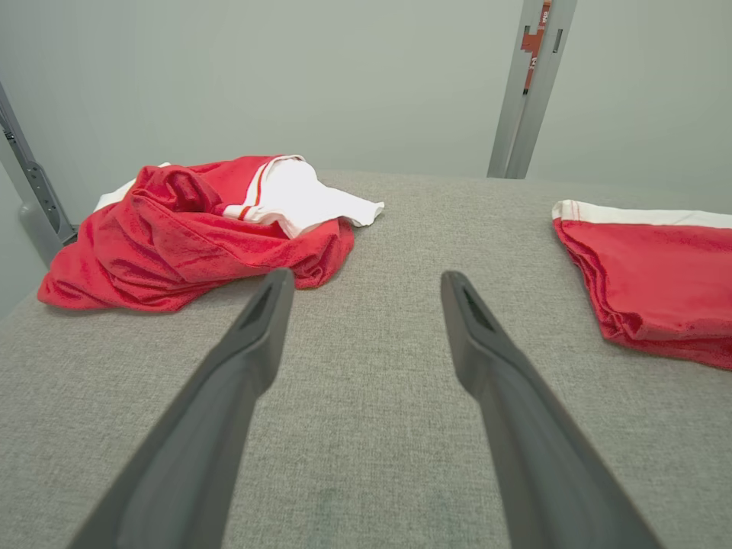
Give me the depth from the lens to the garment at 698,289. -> Along the camera's viewing axis, the garment at 698,289 is 24.2 centimetres out.
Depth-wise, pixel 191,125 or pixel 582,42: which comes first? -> Weighing pixel 191,125 against pixel 582,42 for camera distance, the nearer is pixel 582,42.
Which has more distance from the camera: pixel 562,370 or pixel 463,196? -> Of the pair pixel 463,196 and pixel 562,370, the one farther out is pixel 463,196.
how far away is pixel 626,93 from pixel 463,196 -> Going straight from pixel 463,196 to pixel 626,93 covers 48.6 centimetres.
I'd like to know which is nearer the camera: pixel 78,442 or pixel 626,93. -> Between pixel 78,442 and pixel 626,93, the one more in the foreground is pixel 78,442.
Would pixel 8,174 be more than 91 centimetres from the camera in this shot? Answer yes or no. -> no
